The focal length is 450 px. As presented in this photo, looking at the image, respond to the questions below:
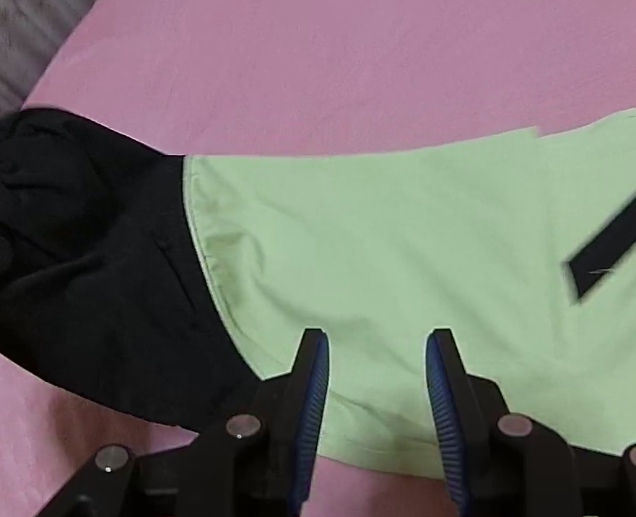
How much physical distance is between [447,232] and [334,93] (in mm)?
171

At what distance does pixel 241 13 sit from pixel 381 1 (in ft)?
0.564

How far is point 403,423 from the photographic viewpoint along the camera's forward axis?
22.7 centimetres

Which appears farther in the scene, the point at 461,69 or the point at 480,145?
the point at 461,69

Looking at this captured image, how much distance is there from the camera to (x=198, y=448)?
7.6cm

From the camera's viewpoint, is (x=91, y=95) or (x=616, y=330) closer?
(x=616, y=330)

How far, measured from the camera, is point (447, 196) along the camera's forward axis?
0.879 ft

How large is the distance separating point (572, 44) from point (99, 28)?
0.681 metres

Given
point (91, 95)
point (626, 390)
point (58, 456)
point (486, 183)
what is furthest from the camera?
point (91, 95)

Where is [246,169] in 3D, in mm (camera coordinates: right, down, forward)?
(-58, -70, 345)

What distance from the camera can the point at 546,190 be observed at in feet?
0.825

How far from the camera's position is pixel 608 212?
0.232m

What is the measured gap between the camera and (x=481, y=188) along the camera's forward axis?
25.8 cm

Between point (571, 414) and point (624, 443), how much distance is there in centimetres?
3.8

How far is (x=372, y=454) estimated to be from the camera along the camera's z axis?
234 millimetres

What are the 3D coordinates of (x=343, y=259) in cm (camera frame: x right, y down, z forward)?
(1.7, 0.1, 28.2)

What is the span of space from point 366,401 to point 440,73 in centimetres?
26.2

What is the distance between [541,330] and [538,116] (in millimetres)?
167

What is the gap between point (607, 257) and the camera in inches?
8.72

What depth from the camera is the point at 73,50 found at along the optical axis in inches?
23.28

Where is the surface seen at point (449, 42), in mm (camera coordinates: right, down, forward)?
(112, -189, 338)

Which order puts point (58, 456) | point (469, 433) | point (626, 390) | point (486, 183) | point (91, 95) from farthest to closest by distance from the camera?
point (91, 95)
point (58, 456)
point (486, 183)
point (626, 390)
point (469, 433)

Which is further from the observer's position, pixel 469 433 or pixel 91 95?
pixel 91 95
